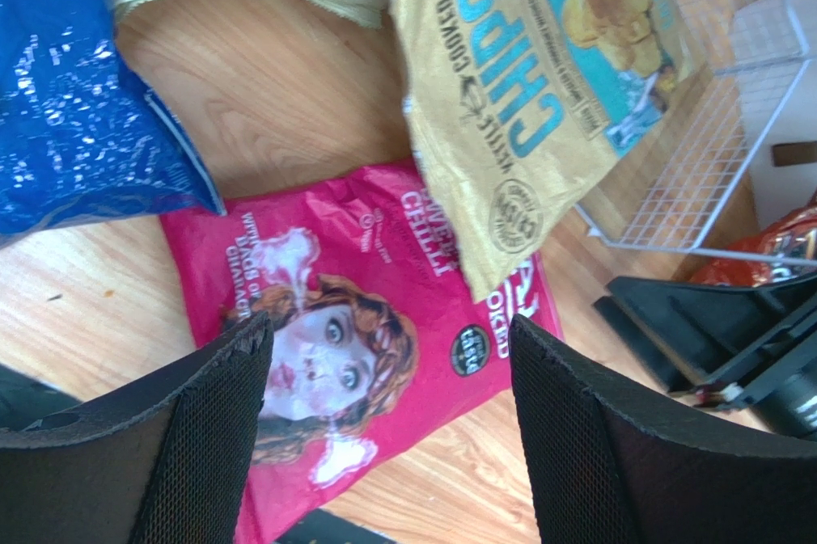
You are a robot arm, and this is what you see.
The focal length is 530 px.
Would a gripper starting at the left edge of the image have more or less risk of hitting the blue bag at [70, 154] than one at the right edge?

More.

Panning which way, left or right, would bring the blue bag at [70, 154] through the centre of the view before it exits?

Left.

